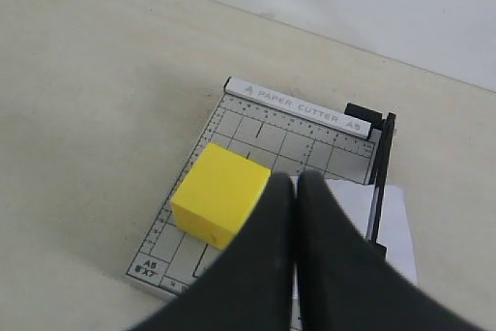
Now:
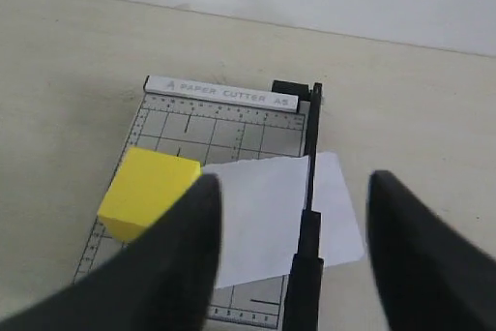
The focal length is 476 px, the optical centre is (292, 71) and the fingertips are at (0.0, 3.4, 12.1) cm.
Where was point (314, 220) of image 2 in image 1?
[380, 253]
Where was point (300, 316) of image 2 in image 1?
out of view
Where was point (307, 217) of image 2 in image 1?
[373, 249]
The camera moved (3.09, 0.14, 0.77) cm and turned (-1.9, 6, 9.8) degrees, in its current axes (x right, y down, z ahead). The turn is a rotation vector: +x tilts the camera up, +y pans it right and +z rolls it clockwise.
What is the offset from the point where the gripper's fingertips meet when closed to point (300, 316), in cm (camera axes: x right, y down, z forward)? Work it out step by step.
Same point in image 1: out of view, so can't triangulate
Depth ≈ 28.0 cm
Right of the camera ≈ 0.4 cm
Down from the camera ≈ 14.2 cm
From the fingertips = (right, down, depth) − fingertips = (0.4, 14.2, 28.0) − (0.0, 3.4, 12.1) = (0.4, 10.8, 15.9) cm
Would the fingertips close on that exact spot? no
